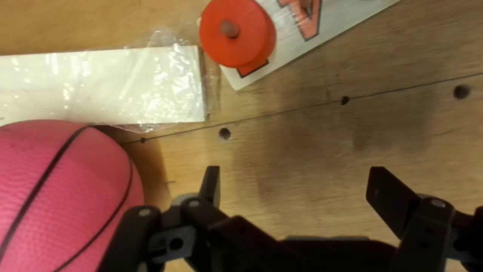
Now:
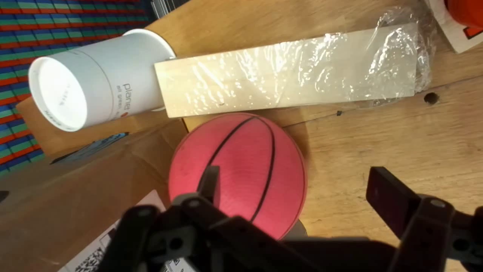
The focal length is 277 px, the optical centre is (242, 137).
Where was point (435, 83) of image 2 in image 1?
[226, 119]
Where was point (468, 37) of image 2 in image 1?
[241, 76]
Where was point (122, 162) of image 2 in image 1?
out of view
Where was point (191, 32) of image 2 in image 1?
out of view
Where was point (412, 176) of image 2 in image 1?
hidden
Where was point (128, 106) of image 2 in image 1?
out of view
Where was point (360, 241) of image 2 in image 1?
on the gripper
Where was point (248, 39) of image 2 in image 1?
[45, 46]
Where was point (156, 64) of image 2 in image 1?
out of view
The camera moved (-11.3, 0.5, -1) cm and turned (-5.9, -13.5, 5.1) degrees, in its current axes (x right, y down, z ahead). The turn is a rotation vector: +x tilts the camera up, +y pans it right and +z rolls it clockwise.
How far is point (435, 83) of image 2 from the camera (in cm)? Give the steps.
Same point in image 1: (226, 119)
Lens distortion: small
With the camera's turn undone = (226, 119) rotated by (5.9, 13.5, -5.1) degrees = (289, 88)
Disparity in x = 289 - 435 = -146 px
Pixels from centre = 289 - 242 = 47 px
Depth = (focal length * move right - pixels from centre * move ahead) / disparity = (277 * (-11.3) - 47 * (-1)) / (-146) = (-3130.1 - (-47)) / (-146) = -3083.1 / (-146) = 21.1 cm
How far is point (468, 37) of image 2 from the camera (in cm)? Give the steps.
Same point in image 1: (241, 76)
Lens distortion: small
With the camera's turn undone = (241, 76) rotated by (5.9, 13.5, -5.1) degrees = (301, 41)
Disparity in x = 301 - 468 = -167 px
Pixels from centre = 301 - 242 = 59 px
Depth = (focal length * move right - pixels from centre * move ahead) / disparity = (277 * (-11.3) - 59 * (-1)) / (-167) = (-3130.1 - (-59)) / (-167) = -3071.1 / (-167) = 18.4 cm
